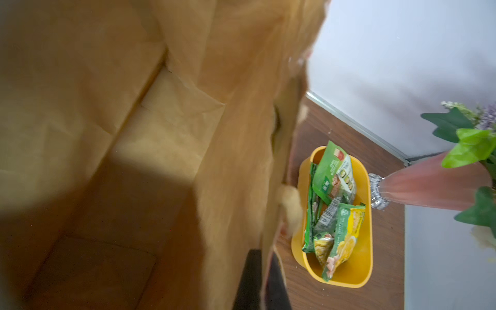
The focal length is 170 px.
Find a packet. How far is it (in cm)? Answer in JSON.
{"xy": [333, 183], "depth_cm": 38.5}
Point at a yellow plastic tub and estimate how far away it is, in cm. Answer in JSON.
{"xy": [352, 274], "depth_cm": 36.8}
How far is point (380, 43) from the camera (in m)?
0.359
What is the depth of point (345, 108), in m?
0.525
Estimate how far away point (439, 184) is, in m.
0.317
